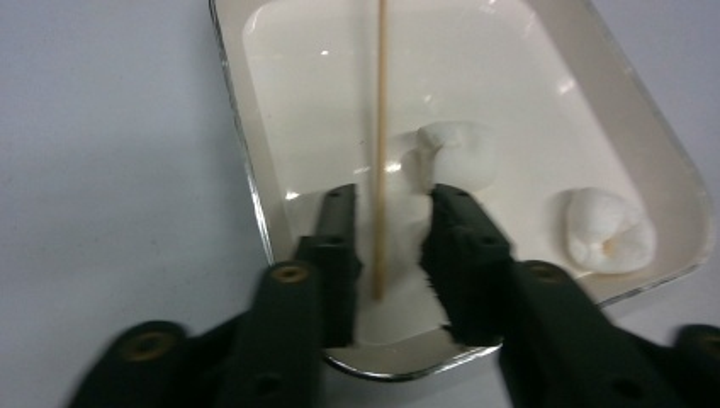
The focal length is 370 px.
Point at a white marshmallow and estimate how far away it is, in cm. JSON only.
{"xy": [610, 230], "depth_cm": 12.0}
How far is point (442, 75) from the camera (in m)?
0.15
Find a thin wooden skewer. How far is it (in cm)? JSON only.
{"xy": [379, 272], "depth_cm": 11.5}
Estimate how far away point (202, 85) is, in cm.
12.9
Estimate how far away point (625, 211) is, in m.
0.12
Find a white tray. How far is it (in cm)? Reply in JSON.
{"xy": [511, 63], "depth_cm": 15.8}
